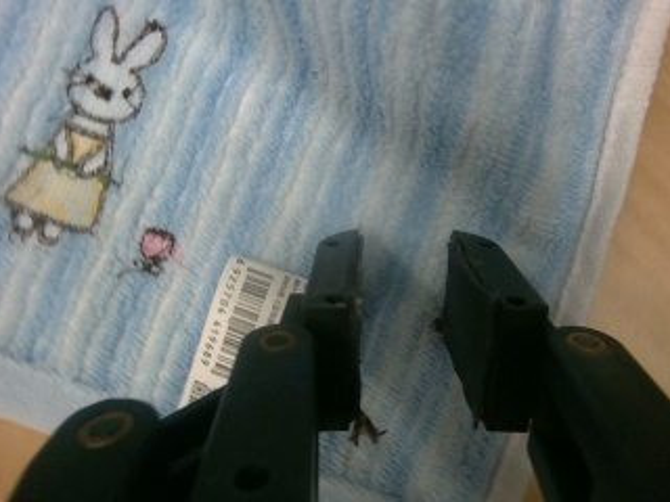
the embroidered rabbit located at x=78, y=143 z distance from camera ... 5 inches.
the barcode label located at x=243, y=314 depth ... 4 inches.
the surface at x=82, y=245 / the surface at x=19, y=431 distance ... 2 inches.
line length the surface at x=365, y=36 to the embroidered rabbit located at x=78, y=143 ... 3 inches.
depth reading for the surface at x=82, y=285 ... 5 inches.
depth of the surface at x=57, y=413 ... 4 inches.
